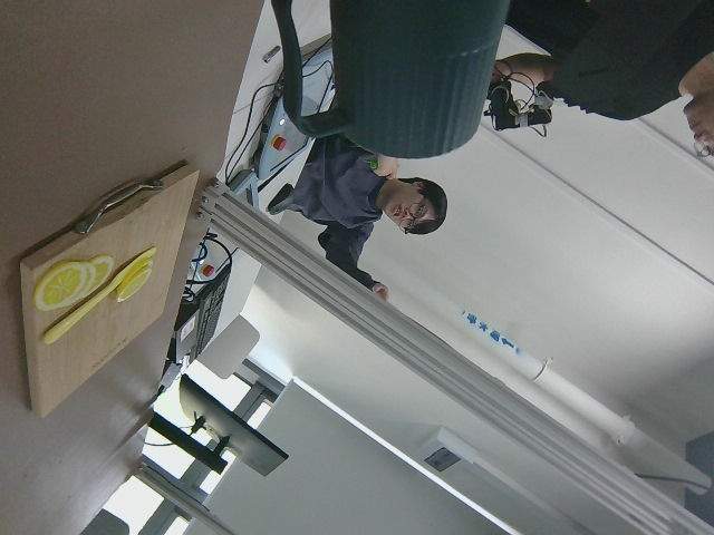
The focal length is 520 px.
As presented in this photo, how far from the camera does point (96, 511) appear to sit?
147.0 cm

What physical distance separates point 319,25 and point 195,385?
839mm

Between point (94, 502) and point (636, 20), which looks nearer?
point (636, 20)

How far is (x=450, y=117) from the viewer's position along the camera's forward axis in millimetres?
245

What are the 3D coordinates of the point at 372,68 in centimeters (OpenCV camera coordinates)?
(0.6, -8.9, 22.7)

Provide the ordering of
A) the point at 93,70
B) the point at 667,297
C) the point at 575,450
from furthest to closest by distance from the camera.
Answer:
the point at 667,297
the point at 575,450
the point at 93,70

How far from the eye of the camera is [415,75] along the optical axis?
22.4 cm

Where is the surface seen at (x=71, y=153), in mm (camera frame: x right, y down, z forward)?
(-246, -101, 445)

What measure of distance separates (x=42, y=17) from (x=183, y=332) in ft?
3.348

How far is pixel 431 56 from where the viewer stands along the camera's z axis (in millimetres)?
217

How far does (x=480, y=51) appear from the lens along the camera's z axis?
0.733 feet

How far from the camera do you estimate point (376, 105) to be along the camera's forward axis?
0.789 ft

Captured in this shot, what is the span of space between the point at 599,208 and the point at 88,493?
92.73 inches

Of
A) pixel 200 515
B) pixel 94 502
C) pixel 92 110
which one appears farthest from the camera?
pixel 200 515

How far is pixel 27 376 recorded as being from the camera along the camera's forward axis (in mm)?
625

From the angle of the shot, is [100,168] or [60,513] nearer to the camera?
[100,168]

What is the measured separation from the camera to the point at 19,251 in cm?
46.7

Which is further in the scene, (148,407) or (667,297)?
(667,297)

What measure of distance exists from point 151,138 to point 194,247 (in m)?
0.322

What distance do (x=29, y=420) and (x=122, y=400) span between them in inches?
12.80

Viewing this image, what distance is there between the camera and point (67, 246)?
502 millimetres

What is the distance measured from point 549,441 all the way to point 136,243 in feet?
1.974

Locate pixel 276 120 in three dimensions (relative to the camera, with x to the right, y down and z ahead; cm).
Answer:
(-16.4, -30.2, 104.5)
